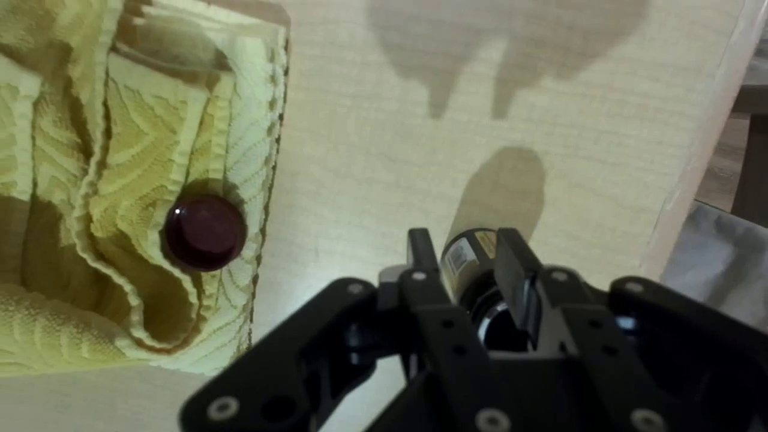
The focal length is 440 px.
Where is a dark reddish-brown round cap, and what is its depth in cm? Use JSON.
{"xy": [204, 228], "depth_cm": 23.3}
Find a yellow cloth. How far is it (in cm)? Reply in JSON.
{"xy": [105, 308], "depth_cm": 23.1}
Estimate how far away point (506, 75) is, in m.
0.240
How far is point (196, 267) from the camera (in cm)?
23.2
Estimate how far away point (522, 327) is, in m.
0.143
